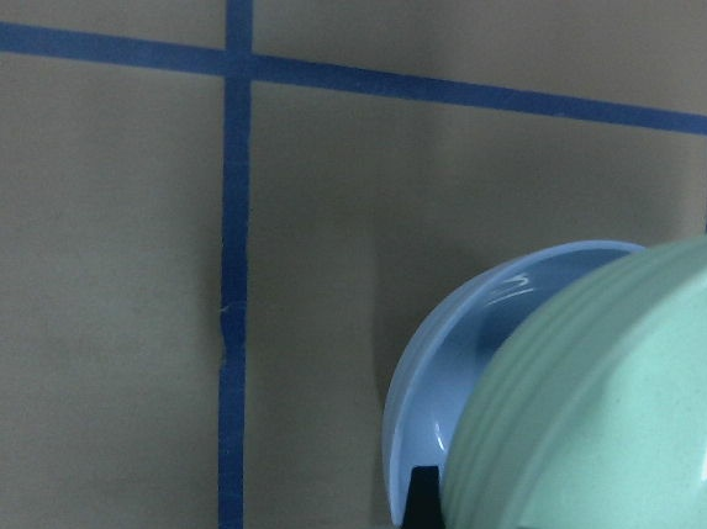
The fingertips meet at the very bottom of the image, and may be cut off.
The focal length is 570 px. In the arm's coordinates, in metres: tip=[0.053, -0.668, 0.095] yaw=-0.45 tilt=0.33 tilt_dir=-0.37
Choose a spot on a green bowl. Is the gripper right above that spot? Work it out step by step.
Green bowl: pixel (626, 422)
Spot straight below the gripper: (358, 413)
Error right in the image ≈ 0.054 m
Error up in the image ≈ 0.019 m
Image right, in the arm's axes = (cos(yaw), sin(yaw)) = (cos(-0.45), sin(-0.45)) = (0.900, -0.435)
Image up, in the arm's axes = (-sin(yaw), cos(yaw)) = (0.435, 0.900)
Move = error right × image right + error up × image up = 0.054 × (0.900, -0.435) + 0.019 × (0.435, 0.900) = (0.057, -0.006) m
Goal = tip + move = (0.053, -0.668) + (0.057, -0.006) = (0.110, -0.674) m
Length of the move = √(0.057² + (-0.006)²) = 0.057 m
Lined up (within 0.02 m)? 0.057 ≥ 0.02, so no
